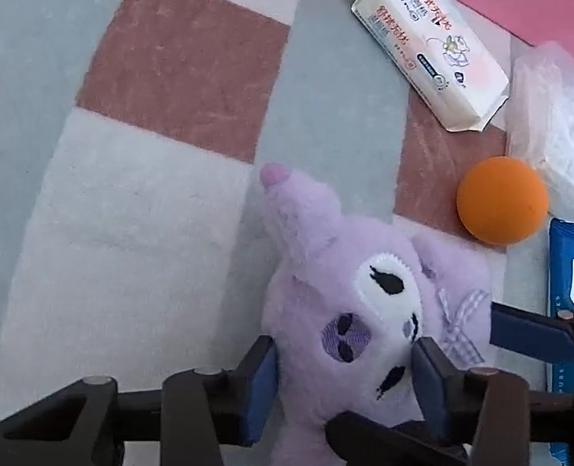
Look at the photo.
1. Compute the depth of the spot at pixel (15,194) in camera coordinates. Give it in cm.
15.2 cm
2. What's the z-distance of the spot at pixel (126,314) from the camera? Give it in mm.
160 mm
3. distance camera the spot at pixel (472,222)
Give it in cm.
20.7 cm
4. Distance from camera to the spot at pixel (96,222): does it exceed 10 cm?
yes
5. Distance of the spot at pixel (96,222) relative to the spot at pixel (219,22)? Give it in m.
0.096 m
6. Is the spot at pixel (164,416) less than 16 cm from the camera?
yes
